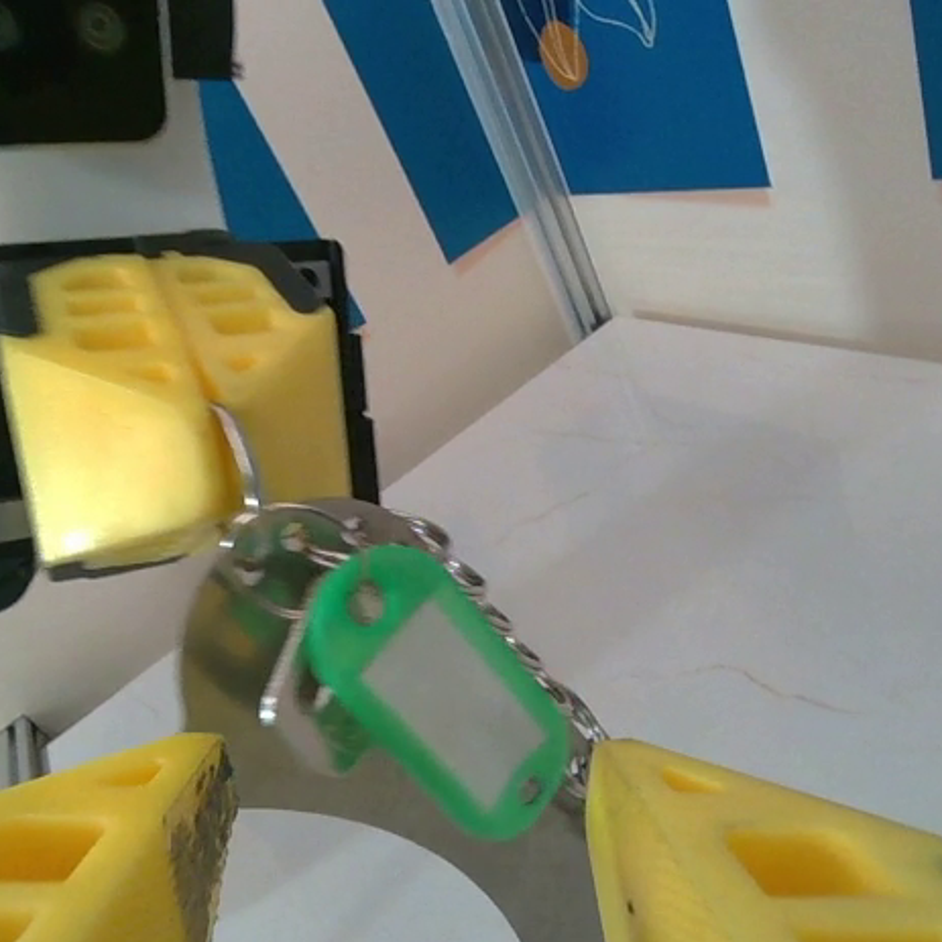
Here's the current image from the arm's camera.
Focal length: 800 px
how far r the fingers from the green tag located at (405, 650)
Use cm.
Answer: 1.4 cm
